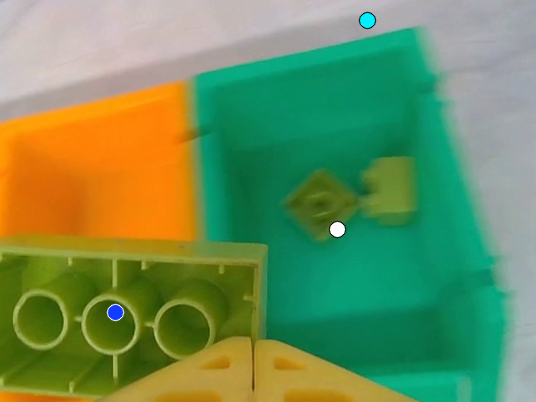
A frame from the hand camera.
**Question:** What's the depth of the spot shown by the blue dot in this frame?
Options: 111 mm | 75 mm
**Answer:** 111 mm

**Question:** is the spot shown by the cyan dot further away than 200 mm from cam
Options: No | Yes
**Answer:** Yes

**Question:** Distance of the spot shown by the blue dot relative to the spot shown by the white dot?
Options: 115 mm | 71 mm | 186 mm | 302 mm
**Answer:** 186 mm

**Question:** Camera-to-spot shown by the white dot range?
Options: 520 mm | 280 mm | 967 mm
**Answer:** 280 mm

